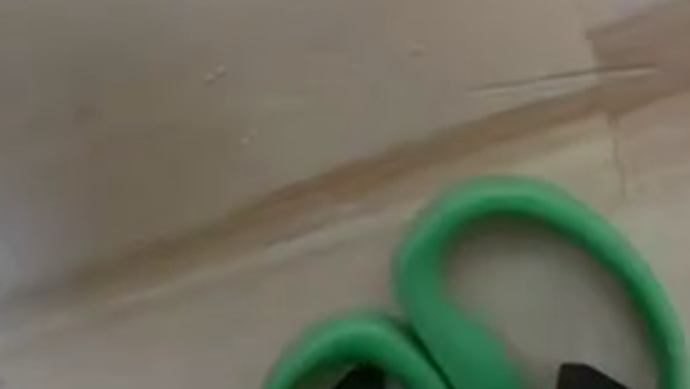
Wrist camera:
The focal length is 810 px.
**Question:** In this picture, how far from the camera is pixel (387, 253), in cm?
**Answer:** Depth: 10.3 cm.

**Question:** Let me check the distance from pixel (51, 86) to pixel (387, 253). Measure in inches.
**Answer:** Around 1.8 in.

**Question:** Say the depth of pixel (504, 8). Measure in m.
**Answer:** Close to 0.094 m.

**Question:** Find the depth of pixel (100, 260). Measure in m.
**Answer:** I'd estimate 0.106 m.

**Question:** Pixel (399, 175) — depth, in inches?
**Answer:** I'd say 4.0 in.

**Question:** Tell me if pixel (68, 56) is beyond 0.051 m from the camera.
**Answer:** yes

